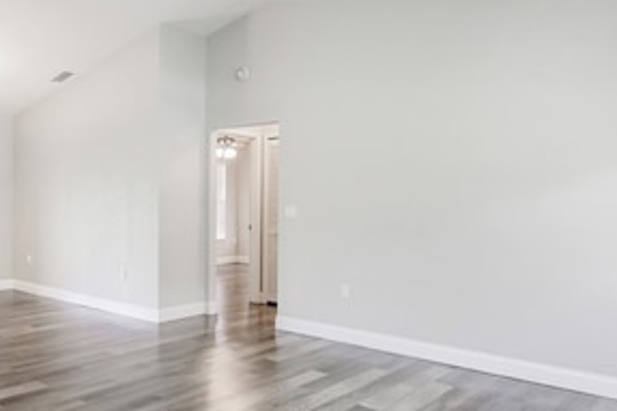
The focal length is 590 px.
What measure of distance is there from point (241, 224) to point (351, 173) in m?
6.35

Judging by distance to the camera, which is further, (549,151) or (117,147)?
(117,147)

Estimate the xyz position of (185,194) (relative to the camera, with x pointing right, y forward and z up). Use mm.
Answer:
(-1386, 6469, 120)

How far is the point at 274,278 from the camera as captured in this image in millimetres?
7576

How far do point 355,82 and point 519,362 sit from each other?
2.65m

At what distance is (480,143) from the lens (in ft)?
16.8

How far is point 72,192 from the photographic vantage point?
706 cm

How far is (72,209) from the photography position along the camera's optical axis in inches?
279

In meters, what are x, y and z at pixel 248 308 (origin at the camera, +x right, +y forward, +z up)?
(-0.77, 7.17, -1.24)

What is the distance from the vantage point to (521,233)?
4970 mm

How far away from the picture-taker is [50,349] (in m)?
4.80

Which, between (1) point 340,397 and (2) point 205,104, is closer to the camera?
(1) point 340,397

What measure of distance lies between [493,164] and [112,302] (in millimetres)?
4189

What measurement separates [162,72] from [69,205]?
2.29 m

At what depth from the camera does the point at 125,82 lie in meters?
6.42

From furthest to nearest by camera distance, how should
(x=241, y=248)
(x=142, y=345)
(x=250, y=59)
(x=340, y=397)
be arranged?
(x=241, y=248) → (x=250, y=59) → (x=142, y=345) → (x=340, y=397)

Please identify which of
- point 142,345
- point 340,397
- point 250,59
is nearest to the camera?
point 340,397

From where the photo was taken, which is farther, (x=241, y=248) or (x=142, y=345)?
(x=241, y=248)

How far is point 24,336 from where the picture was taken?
5.17m

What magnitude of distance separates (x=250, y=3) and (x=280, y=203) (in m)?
2.03

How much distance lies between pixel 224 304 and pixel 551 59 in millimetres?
4392

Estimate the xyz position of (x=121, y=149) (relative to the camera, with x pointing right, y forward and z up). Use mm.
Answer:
(-2147, 6487, 641)

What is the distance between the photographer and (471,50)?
5141mm
